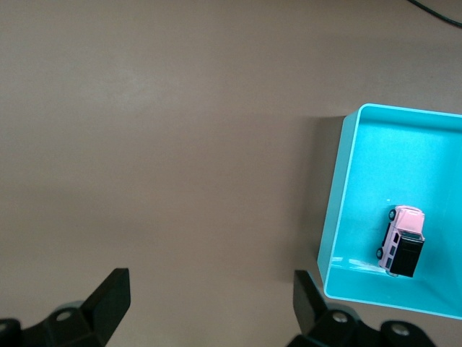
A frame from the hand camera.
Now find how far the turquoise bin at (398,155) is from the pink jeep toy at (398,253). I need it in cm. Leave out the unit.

17.9

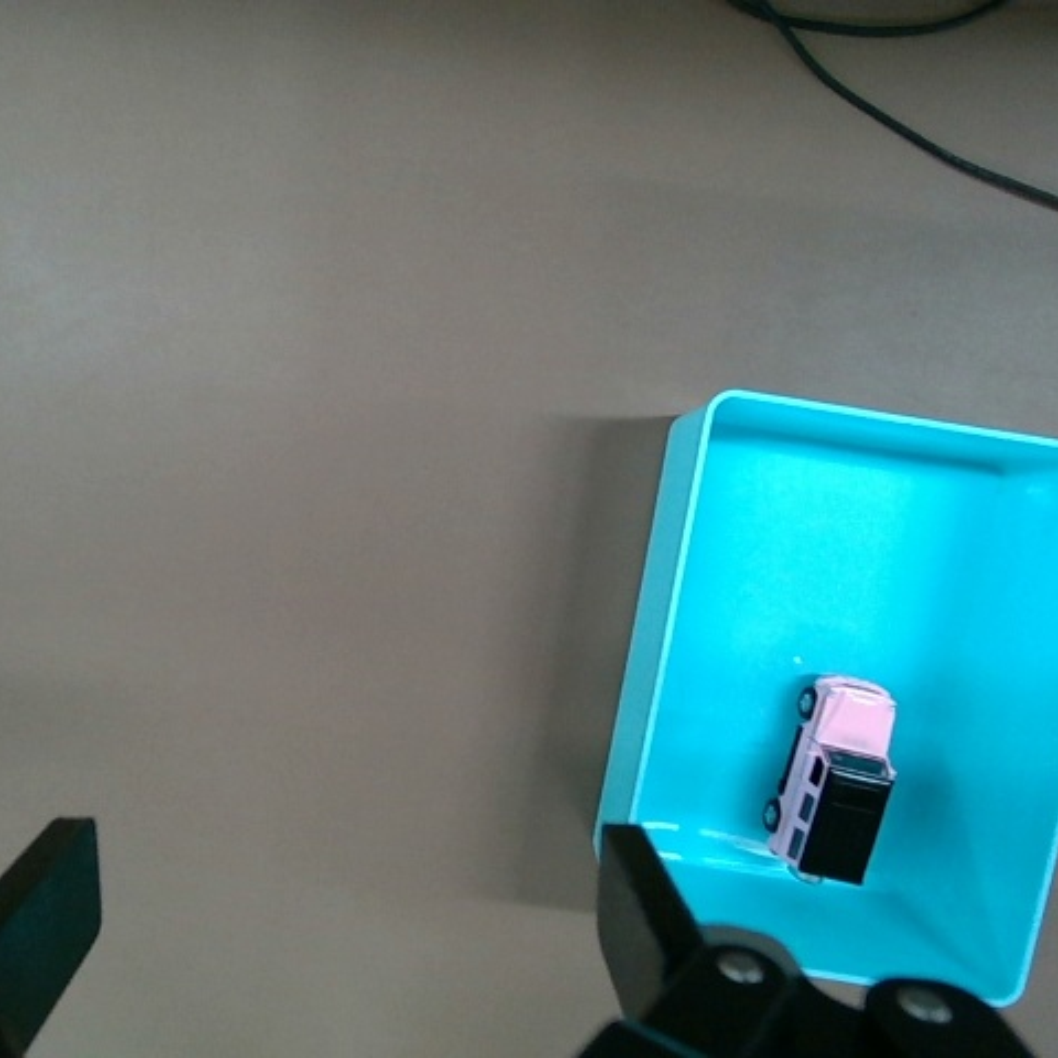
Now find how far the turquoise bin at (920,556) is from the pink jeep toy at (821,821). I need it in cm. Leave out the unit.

18.4

